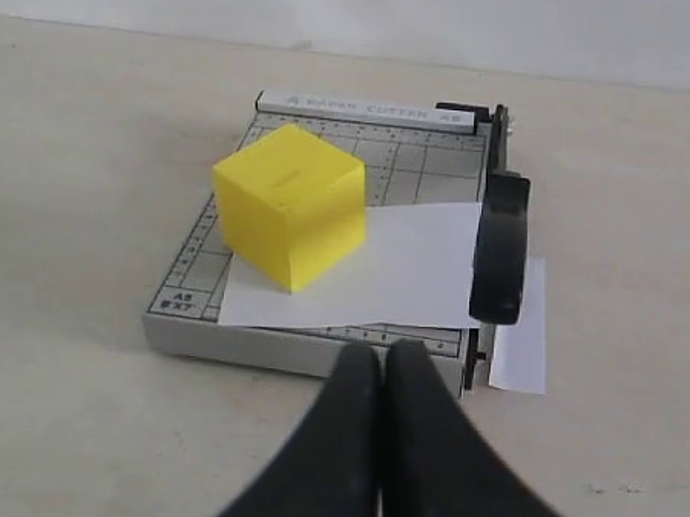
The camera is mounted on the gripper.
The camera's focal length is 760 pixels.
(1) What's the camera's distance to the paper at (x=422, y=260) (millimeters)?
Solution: 446 mm from the camera.
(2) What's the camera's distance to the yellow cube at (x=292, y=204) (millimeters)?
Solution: 395 mm from the camera.
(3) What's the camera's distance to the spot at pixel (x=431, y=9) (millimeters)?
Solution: 642 mm from the camera.
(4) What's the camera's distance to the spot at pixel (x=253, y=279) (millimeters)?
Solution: 439 mm from the camera.
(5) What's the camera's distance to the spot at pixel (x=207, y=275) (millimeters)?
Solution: 444 mm from the camera.
